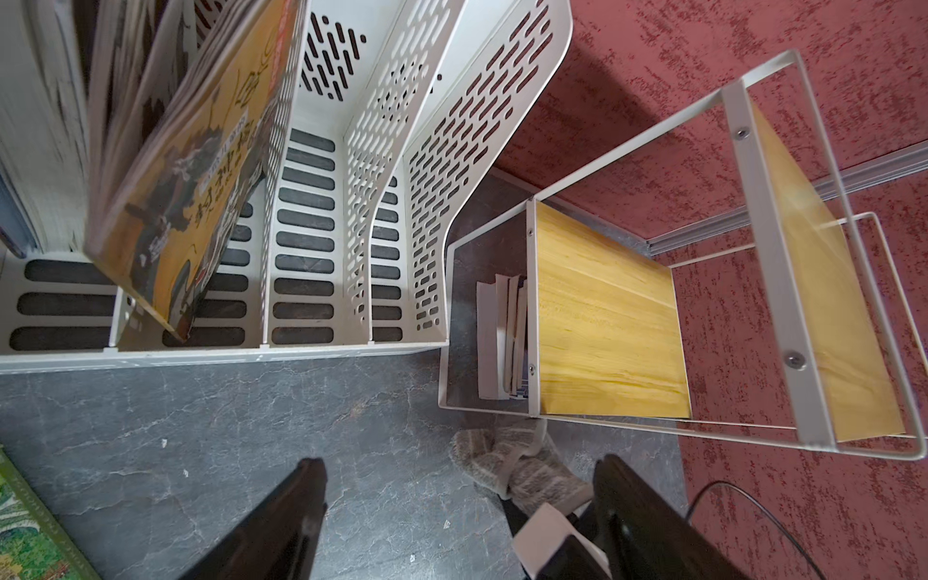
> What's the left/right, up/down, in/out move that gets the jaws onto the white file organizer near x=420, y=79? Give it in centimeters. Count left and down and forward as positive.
+2.8, -10.8, +20.9
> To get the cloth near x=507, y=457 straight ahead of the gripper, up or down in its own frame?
down
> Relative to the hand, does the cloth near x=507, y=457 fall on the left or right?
right
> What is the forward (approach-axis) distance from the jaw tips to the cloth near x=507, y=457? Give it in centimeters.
10.8
